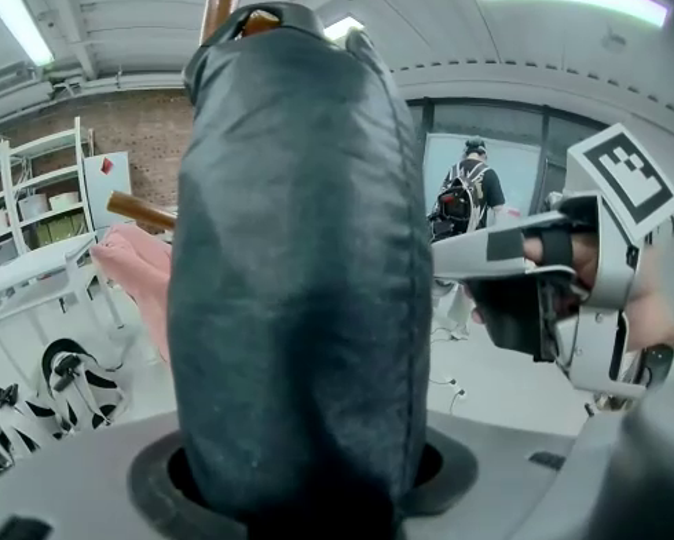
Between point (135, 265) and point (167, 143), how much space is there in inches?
115.35

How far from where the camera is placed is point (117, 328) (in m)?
1.005

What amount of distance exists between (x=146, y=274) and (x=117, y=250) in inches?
4.25

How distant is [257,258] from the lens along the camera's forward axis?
5.5 cm

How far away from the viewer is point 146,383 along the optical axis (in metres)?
0.721

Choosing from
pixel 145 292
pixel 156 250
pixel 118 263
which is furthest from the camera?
pixel 156 250

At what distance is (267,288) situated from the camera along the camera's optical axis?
5.4cm

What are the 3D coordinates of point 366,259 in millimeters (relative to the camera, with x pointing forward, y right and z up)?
(61, 9, 3)

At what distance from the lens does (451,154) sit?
271.5 cm

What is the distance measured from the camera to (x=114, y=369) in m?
0.707

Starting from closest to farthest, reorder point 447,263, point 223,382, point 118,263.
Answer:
point 223,382, point 447,263, point 118,263

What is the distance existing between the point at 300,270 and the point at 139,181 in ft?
11.091

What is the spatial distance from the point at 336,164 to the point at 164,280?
2.103 ft

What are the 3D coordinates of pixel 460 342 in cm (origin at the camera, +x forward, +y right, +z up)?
(140.6, 93.3, -50.7)

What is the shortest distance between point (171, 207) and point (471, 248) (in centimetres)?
317.7

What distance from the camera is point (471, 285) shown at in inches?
5.52

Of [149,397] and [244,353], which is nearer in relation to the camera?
[244,353]

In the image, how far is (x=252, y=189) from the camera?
2.26 inches

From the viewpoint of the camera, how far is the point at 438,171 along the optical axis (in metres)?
2.886

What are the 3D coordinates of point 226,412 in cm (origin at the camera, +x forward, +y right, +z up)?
(4.7, -3.2, -4.2)

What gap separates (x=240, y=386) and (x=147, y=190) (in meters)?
3.369

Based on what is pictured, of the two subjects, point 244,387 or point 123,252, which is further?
point 123,252

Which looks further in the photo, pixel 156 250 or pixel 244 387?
pixel 156 250
